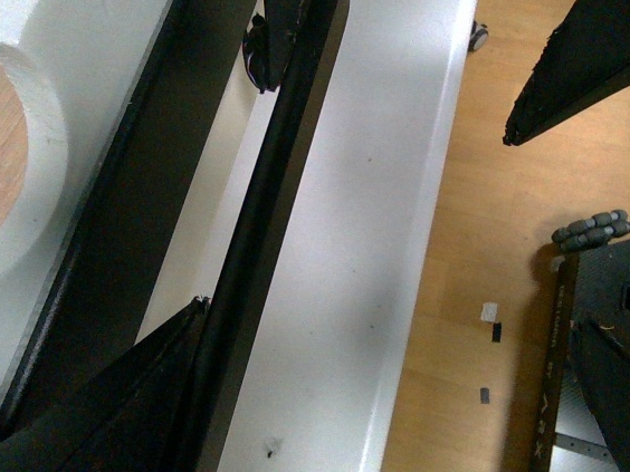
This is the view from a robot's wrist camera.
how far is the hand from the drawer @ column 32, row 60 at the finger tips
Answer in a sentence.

From the end effector fingertips to the drawer @ column 32, row 60 it is 81 millimetres.

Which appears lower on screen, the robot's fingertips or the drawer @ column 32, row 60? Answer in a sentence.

The robot's fingertips are lower in the 2D image.

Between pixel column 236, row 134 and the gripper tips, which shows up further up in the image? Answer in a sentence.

Pixel column 236, row 134 is further up in the image.

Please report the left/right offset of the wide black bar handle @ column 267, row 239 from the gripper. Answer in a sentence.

The lateral move that lines the hand up with the wide black bar handle @ column 267, row 239 is 25 millimetres to the left.

